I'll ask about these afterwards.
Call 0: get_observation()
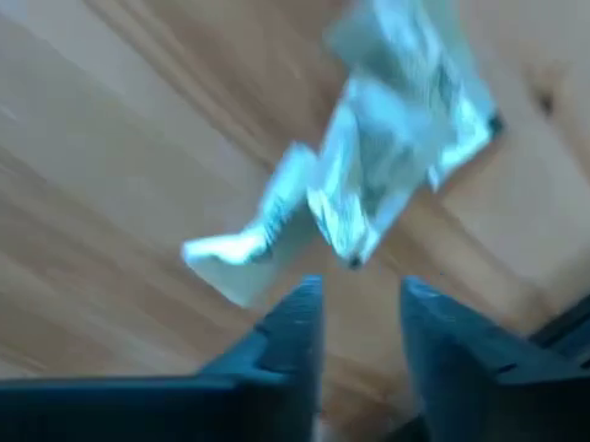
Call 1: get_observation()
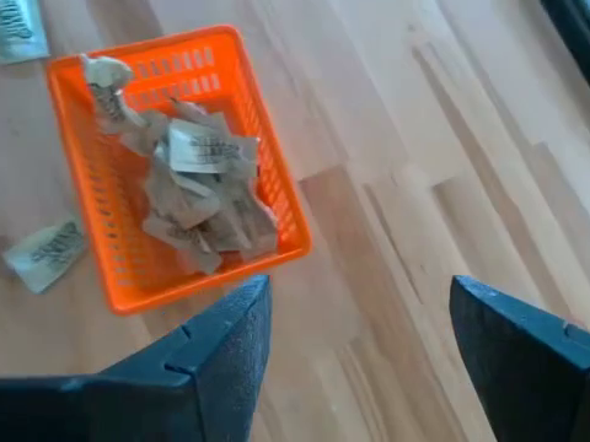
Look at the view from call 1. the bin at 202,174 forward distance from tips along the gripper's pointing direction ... 156 mm
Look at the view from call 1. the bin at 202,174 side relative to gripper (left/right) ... left
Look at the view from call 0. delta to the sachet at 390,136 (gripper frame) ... right by 6 mm, up by 39 mm, forward by 15 mm
